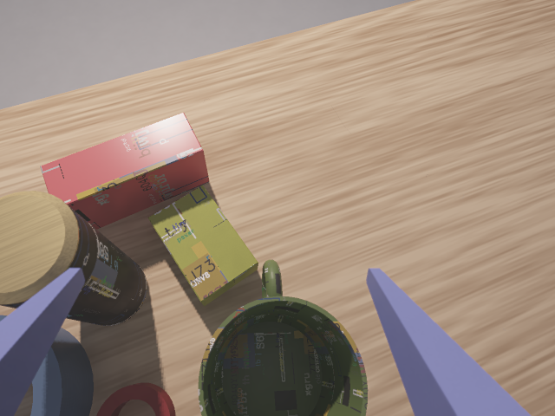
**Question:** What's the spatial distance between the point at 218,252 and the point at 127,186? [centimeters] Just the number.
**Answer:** 8

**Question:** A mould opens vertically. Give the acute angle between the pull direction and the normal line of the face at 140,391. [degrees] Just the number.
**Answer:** 0

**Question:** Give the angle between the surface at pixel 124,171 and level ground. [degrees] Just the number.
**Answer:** 0

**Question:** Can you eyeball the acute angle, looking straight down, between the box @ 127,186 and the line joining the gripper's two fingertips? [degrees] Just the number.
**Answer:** 27

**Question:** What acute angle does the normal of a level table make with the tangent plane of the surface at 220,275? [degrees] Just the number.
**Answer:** 90

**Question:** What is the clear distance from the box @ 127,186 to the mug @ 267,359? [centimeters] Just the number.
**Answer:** 10

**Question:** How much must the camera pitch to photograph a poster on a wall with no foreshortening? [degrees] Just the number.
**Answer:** 67

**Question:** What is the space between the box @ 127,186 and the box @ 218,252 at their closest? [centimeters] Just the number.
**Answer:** 1

